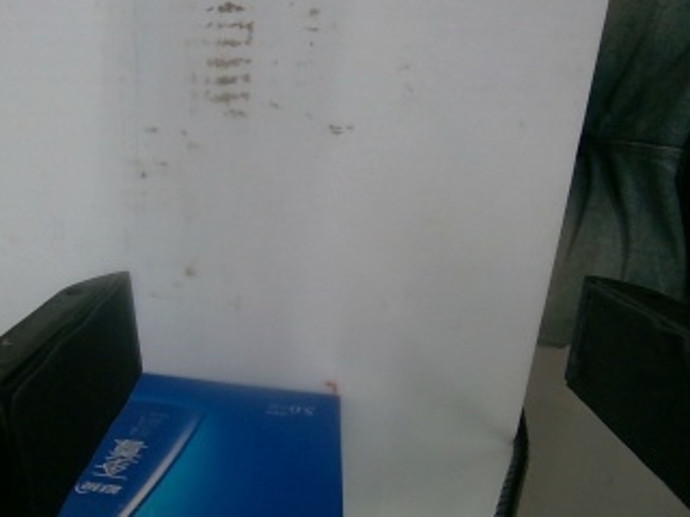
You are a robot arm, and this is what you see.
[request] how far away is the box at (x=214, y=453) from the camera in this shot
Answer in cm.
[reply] 26.9
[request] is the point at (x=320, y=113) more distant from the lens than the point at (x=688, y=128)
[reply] Nope.
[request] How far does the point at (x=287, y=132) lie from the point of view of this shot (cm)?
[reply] 31.6
